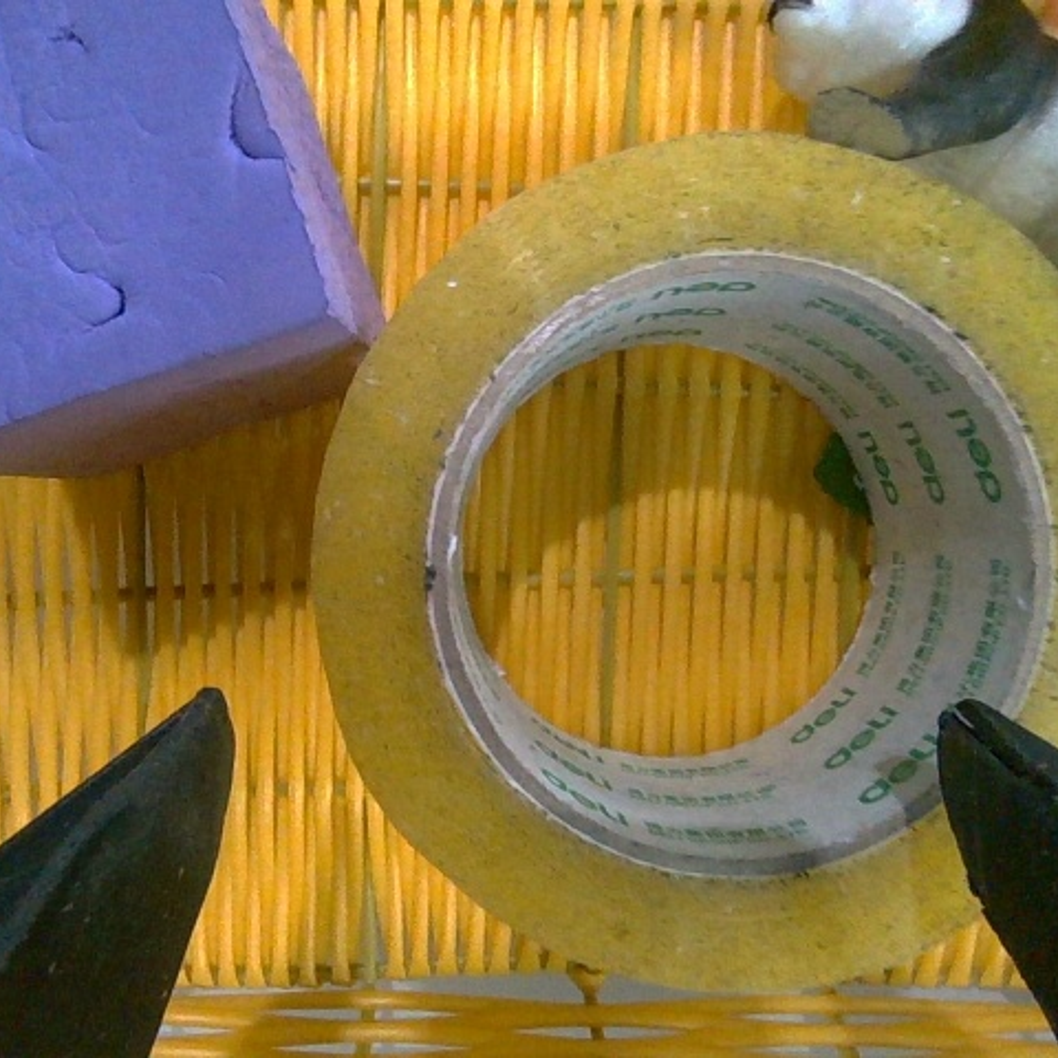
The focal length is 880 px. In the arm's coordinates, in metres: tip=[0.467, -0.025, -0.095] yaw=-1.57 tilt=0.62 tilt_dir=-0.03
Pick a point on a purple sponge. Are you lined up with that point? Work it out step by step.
Purple sponge: at (38, 201)
Spot straight below the gripper: (532, 687)
Offset right in the picture ~ -0.062 m
Offset up in the picture ~ 0.058 m
Picture right, in the arm's axes = (cos(yaw), sin(yaw)) = (cos(-1.57), sin(-1.57)) = (0.001, -1.000)
Picture up, in the arm's axes = (-sin(yaw), cos(yaw)) = (1.000, 0.001)
Move = offset right * picture right + offset up * picture up = -0.062 * (0.001, -1.000) + 0.058 * (1.000, 0.001) = (0.058, 0.062) m
New position = tip + move = (0.467, -0.025) + (0.058, 0.062) = (0.525, 0.037) m
Length of the move = sqrt(0.058**2 + 0.062**2) = 0.085 m
Lined up (within 0.02 m)? 0.085 >= 0.02, so no
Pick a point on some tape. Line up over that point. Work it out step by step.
Tape: at (369, 574)
Spot straight below the gripper: (532, 687)
Offset right in the picture ~ -0.025 m
Offset up in the picture ~ 0.018 m
Picture right, in the arm's axes = (cos(yaw), sin(yaw)) = (cos(-1.57), sin(-1.57)) = (0.001, -1.000)
Picture up, in the arm's axes = (-sin(yaw), cos(yaw)) = (1.000, 0.001)
Move = offset right * picture right + offset up * picture up = -0.025 * (0.001, -1.000) + 0.018 * (1.000, 0.001) = (0.018, 0.025) m
New position = tip + move = (0.467, -0.025) + (0.018, 0.025) = (0.485, 0.000) m
Length of the move = sqrt(0.018**2 + 0.025**2) = 0.031 m
Lined up before the move (within 0.02 m)? 0.031 >= 0.02, so no
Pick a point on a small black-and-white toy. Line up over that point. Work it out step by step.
Small black-and-white toy: at (984, 91)
Spot straight below the gripper: (532, 687)
Offset right in the picture ~ 0.061 m
Offset up in the picture ~ 0.090 m
Picture right, in the arm's axes = (cos(yaw), sin(yaw)) = (cos(-1.57), sin(-1.57)) = (0.001, -1.000)
Picture up, in the arm's axes = (-sin(yaw), cos(yaw)) = (1.000, 0.001)
Move = offset right * picture right + offset up * picture up = 0.061 * (0.001, -1.000) + 0.090 * (1.000, 0.001) = (0.090, -0.061) m
New position = tip + move = (0.467, -0.025) + (0.090, -0.061) = (0.557, -0.086) m
Length of the move = sqrt(0.090**2 + (-0.061)**2) = 0.109 m
Lined up before the move (within 0.02 m)? 0.109 >= 0.02, so no
